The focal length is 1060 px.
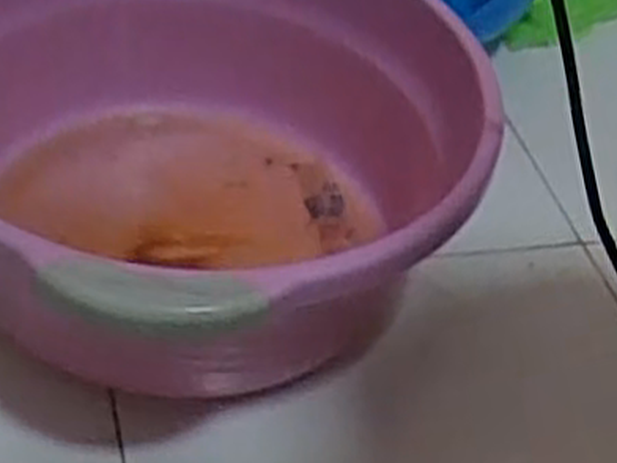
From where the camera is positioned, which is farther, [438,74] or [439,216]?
[438,74]

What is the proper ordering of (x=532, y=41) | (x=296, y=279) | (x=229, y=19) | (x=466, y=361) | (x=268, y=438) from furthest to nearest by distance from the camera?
(x=532, y=41)
(x=229, y=19)
(x=466, y=361)
(x=268, y=438)
(x=296, y=279)

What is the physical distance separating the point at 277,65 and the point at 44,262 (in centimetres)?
28.6

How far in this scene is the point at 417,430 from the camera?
54.1 cm

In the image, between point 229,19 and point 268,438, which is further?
point 229,19

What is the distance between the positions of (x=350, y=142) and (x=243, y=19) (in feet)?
0.358

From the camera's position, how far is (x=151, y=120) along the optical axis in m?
0.690

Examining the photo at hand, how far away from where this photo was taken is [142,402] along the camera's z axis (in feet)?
1.711

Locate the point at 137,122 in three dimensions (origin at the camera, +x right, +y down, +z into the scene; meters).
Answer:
(-0.111, -0.071, 0.686)

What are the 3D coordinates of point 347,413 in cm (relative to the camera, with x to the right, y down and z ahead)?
(2.0, 9.2, 53.7)

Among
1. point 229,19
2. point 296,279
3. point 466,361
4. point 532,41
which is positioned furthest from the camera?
point 532,41

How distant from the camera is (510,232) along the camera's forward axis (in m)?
0.675

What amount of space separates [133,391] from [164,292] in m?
0.123

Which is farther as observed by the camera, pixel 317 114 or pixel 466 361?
pixel 317 114

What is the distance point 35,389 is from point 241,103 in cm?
24.2

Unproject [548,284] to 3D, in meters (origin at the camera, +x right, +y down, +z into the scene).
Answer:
(0.144, 0.032, 0.649)

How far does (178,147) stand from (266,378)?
207 mm

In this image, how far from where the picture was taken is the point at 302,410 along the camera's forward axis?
0.536 meters

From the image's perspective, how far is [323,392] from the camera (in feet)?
1.782

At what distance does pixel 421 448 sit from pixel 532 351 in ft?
0.316

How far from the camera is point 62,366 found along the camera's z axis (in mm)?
522

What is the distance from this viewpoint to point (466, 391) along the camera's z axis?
56.4 cm

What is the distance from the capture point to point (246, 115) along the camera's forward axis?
69.5 centimetres
